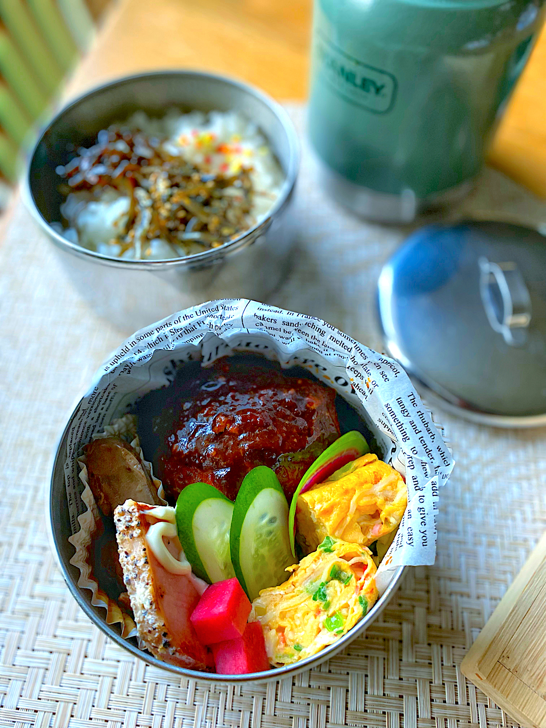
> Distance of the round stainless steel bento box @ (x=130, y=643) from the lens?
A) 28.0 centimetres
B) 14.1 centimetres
A) 28.0 centimetres
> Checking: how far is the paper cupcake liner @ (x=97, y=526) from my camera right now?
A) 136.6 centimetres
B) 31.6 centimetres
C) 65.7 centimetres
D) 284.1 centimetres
B) 31.6 centimetres
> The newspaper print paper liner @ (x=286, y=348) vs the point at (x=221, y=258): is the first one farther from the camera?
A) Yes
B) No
B) No
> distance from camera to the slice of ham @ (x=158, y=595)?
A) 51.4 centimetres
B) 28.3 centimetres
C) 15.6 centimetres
B) 28.3 centimetres
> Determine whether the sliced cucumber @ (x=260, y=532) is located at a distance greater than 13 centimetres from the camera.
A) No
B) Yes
B) Yes
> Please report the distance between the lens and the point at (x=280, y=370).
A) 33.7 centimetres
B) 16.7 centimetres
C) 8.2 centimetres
A) 33.7 centimetres
